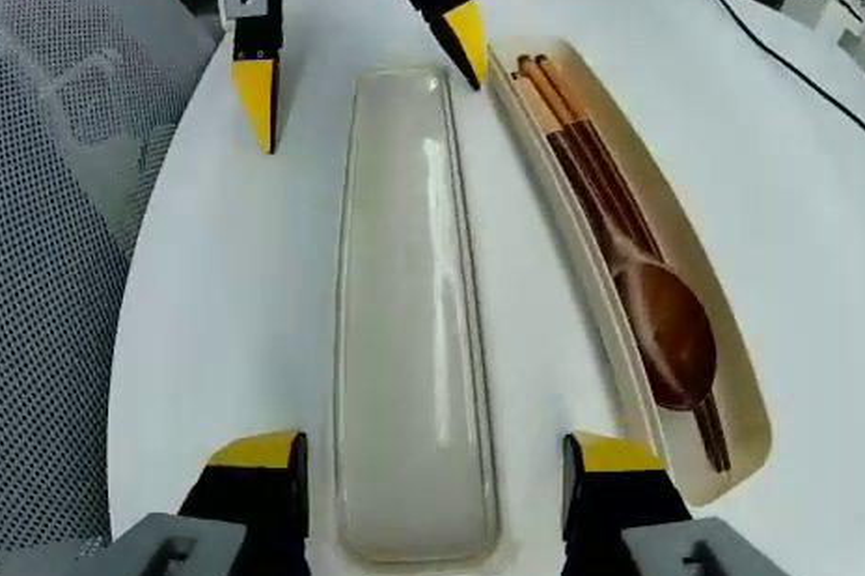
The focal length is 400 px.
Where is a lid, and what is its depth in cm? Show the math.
Pixel: (411, 293)
Endpoints: (336, 325), (477, 313)
Size in the image = √((477 - 336)² + (325 - 313)²) = 142 px
Actual size ≈ 5.2 cm
Depth = focal length · actual size / size in the image = 400 · 5.2 / 142 = 14.6 cm
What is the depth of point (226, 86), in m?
0.222
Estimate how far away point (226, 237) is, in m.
0.163
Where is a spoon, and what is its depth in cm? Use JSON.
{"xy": [668, 330], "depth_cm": 11.8}
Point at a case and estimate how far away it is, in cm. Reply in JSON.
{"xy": [556, 181], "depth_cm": 15.1}
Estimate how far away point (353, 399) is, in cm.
13.0
